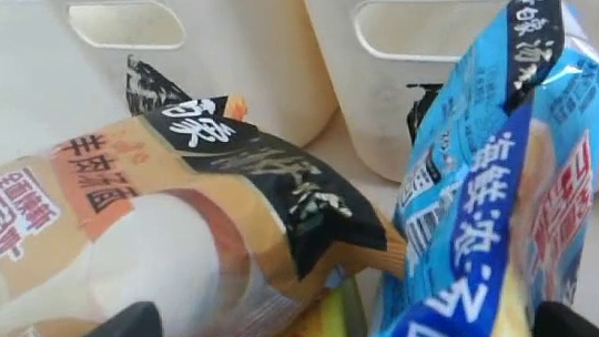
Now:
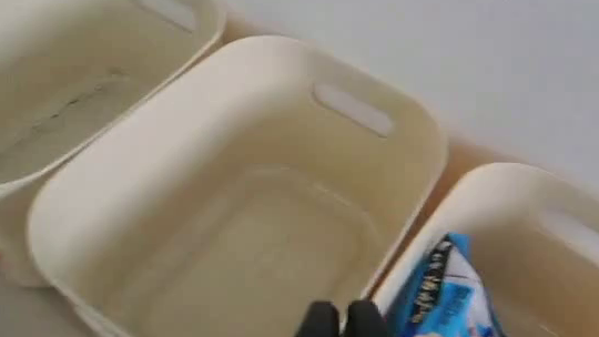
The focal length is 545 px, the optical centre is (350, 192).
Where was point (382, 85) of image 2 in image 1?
out of view
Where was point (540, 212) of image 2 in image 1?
out of view
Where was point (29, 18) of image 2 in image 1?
out of view
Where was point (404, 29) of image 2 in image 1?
out of view
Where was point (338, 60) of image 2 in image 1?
out of view
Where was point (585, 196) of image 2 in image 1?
out of view
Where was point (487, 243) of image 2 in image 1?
out of view
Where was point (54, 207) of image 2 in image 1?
out of view
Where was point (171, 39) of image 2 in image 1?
out of view
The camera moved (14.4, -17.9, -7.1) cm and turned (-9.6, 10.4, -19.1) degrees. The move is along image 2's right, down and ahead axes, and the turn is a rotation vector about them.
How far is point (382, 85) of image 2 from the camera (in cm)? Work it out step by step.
Same point in image 1: out of view, so can't triangulate
Depth by eye ≈ 40.7 cm
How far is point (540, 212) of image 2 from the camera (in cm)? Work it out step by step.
Same point in image 1: out of view, so can't triangulate
Depth by eye ≈ 39.9 cm
